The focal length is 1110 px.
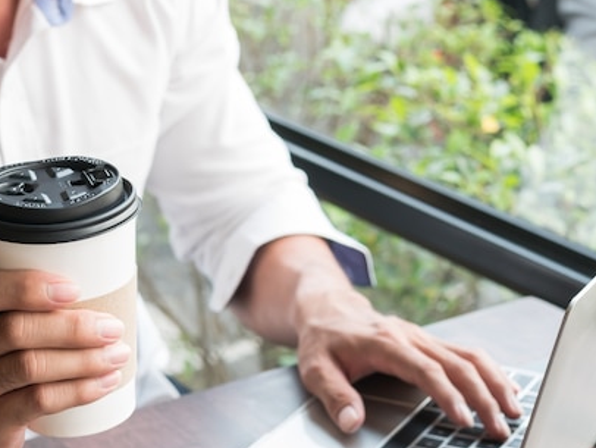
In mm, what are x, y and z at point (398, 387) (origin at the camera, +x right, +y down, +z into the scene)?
(111, 180, 1221)

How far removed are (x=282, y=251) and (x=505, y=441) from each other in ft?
1.56

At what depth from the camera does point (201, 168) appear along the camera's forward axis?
5.22ft

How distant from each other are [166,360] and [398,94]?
0.89 meters

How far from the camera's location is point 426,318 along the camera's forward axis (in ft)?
7.78

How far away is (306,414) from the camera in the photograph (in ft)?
3.83

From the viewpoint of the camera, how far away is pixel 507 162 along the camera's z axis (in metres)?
2.02

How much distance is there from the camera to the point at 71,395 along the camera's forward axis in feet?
2.72

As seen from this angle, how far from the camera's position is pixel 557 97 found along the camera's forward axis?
1946 mm

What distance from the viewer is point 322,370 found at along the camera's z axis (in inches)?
47.4

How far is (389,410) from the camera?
1176 millimetres

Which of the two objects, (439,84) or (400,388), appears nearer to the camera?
(400,388)

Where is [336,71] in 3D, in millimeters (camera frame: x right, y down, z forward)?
(85, -334, 2450)

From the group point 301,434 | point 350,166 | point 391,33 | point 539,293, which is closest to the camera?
point 301,434

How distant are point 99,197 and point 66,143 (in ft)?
2.20

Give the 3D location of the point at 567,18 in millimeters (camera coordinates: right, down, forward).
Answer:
(457, -348, 1901)

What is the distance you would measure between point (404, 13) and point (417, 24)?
0.05 meters

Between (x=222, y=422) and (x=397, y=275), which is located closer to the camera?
(x=222, y=422)

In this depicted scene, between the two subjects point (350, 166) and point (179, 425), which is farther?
point (350, 166)

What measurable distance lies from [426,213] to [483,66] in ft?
1.42

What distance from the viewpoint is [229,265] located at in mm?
1542

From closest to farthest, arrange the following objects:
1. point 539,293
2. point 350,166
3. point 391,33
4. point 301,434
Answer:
point 301,434 → point 539,293 → point 350,166 → point 391,33

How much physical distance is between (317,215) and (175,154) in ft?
0.76
